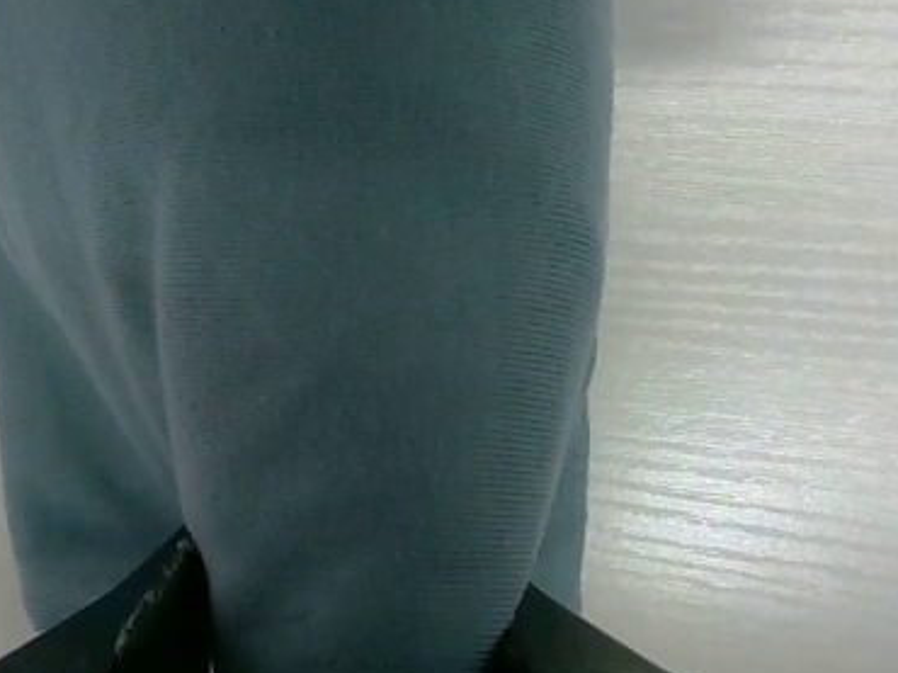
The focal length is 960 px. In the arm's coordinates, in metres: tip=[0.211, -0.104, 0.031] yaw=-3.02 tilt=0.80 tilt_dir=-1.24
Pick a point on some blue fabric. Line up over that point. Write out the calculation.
Blue fabric: at (282, 81)
Spot straight below the gripper: (320, 538)
Error right in the picture ≈ 0.005 m (measured in the arm's xy plane; from this camera angle, the point appears left of the landing spot)
Error up in the picture ≈ 0.059 m
Picture right, in the arm's axes = (cos(yaw), sin(yaw)) = (cos(-3.02), sin(-3.02)) = (-0.993, -0.121)
Picture up, in the arm's axes = (-sin(yaw), cos(yaw)) = (0.121, -0.993)
Move = error right * picture right + error up * picture up = 0.005 * (-0.993, -0.121) + 0.059 * (0.121, -0.993) = (0.002, -0.059) m
New position = tip + move = (0.211, -0.104) + (0.002, -0.059) = (0.213, -0.163) m
Distance to move = sqrt(0.002^2 + (-0.059)^2) = 0.059 m
Lined up already (within 0.02 m)? 0.059 >= 0.02, so no
